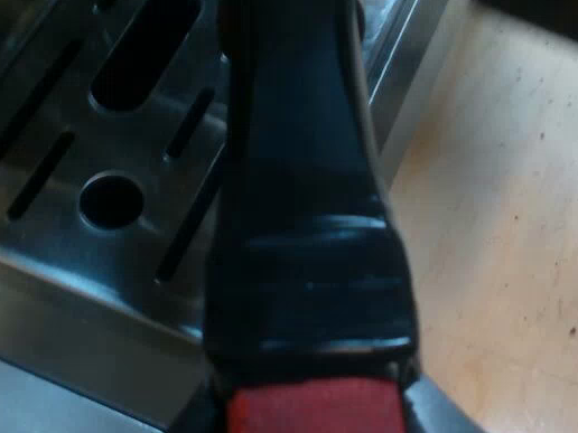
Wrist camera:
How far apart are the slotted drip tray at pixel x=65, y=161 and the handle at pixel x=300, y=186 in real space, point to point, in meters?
0.130 m.
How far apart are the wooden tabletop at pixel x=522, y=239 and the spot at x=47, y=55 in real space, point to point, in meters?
0.184 m.
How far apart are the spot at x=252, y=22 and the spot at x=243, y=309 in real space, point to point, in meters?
0.049 m.
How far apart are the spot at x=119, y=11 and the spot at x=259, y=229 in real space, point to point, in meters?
0.164 m.
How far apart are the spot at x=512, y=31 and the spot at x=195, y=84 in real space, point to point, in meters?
0.165 m.
